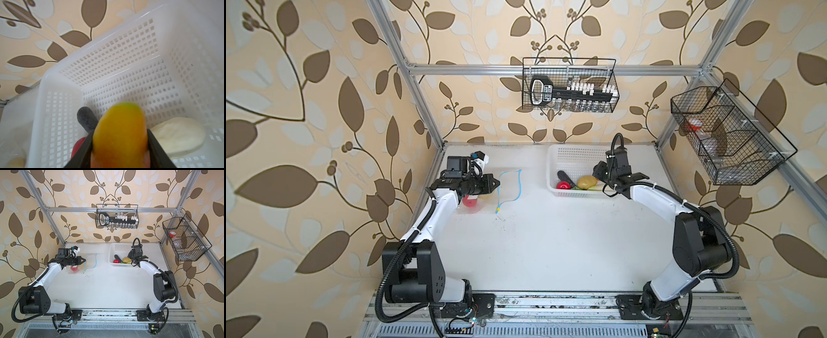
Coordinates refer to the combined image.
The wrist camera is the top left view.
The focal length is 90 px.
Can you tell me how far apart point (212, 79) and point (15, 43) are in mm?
515

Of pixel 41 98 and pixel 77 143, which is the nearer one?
pixel 77 143

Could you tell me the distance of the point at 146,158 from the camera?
2.86 inches

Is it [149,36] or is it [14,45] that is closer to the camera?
[149,36]

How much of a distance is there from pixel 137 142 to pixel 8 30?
0.435 metres

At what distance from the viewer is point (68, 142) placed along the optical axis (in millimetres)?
250

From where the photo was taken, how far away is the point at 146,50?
216 mm

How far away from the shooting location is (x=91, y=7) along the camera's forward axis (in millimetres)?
281

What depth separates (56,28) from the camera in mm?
317

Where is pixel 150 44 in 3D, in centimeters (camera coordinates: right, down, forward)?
(8.8, -8.4, 20.5)

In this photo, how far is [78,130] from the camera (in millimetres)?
277

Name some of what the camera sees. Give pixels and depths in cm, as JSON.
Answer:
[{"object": "red-yellow fruit", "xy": [120, 120], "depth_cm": 7.6}]

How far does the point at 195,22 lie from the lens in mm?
118

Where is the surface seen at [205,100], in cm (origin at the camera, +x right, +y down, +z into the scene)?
(14.9, 2.5, 13.8)

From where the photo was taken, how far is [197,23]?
0.379 ft

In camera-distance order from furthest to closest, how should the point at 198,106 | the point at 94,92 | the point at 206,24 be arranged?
1. the point at 94,92
2. the point at 198,106
3. the point at 206,24

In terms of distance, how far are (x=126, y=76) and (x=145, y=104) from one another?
8.8cm

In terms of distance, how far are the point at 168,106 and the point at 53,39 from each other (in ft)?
1.336
